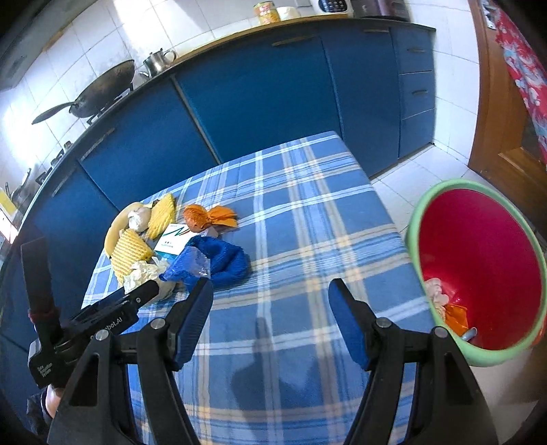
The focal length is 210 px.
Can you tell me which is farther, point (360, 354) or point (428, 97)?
point (428, 97)

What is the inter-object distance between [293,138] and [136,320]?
683mm

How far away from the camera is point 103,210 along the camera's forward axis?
0.539m

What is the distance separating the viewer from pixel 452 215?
0.771 ft

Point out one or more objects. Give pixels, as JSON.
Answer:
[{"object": "red bin", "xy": [479, 267]}, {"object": "wok", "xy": [99, 89]}]

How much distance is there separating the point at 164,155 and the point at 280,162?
406 mm

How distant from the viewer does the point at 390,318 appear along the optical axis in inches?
5.57

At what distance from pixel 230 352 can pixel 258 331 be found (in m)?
0.034

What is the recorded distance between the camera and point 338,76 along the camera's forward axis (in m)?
0.566

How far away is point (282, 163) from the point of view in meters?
0.332

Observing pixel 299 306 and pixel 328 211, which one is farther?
pixel 328 211

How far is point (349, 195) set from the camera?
0.240 metres

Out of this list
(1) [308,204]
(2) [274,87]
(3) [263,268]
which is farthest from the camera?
(2) [274,87]

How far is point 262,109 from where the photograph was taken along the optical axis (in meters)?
0.567

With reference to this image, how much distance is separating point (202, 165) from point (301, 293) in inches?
21.86

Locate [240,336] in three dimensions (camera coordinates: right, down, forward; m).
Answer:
(-0.030, 0.102, 0.174)

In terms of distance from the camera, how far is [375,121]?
2.442ft

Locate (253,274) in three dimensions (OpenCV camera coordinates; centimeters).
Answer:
(-1.9, 5.0, 21.4)
